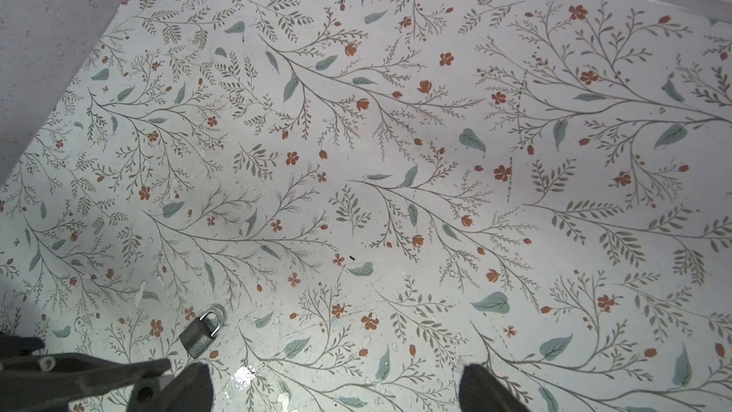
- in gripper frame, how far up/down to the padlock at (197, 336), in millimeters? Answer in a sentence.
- In gripper coordinates, the vertical correction needed to align with the padlock at (197, 336) is 177mm down.
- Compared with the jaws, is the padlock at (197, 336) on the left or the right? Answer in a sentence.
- Compared with the jaws, the padlock at (197, 336) is off to the left.
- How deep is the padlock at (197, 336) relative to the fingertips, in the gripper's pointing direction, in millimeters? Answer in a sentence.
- In the pointing direction, the distance still to close between the jaws and the padlock at (197, 336) is 177mm.
